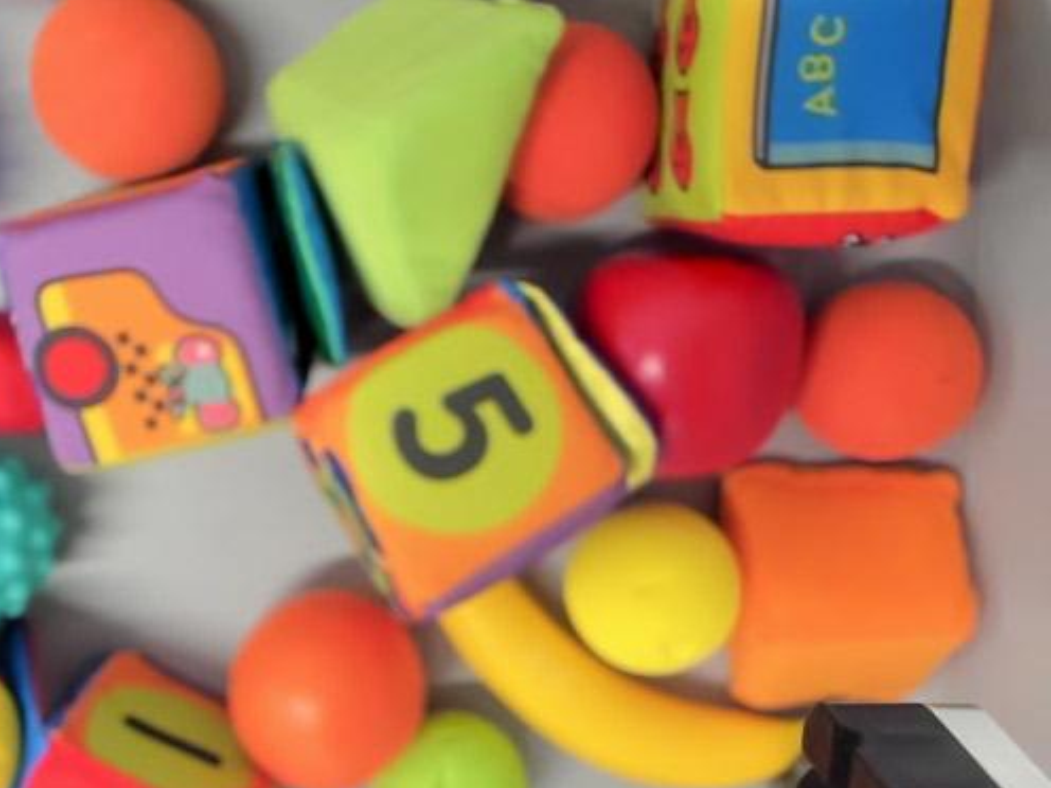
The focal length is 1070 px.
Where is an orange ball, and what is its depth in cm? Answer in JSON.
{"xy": [327, 689], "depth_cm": 36.8}
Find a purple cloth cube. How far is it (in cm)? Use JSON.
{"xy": [140, 312], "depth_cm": 31.3}
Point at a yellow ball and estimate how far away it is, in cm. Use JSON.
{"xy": [653, 587], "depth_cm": 36.5}
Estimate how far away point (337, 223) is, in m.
0.32
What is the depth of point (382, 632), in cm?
38.6
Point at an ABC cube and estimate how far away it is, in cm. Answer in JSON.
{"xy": [829, 79], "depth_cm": 30.4}
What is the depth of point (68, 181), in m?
0.38
